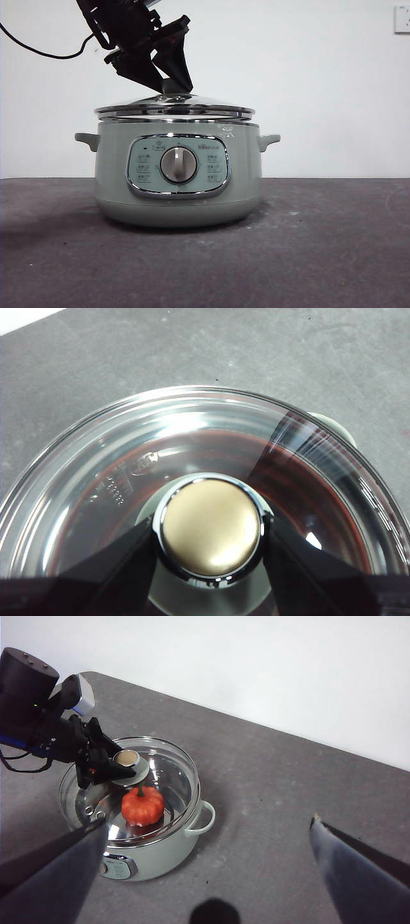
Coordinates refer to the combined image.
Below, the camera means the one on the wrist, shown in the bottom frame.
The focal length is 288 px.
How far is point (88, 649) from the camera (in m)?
1.027
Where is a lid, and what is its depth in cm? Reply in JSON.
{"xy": [169, 771], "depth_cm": 59.4}
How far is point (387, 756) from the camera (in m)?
0.796
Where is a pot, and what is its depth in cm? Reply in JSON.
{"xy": [160, 856], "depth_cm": 48.1}
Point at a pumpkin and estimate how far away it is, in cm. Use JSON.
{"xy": [142, 805], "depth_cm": 53.8}
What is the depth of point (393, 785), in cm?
74.9
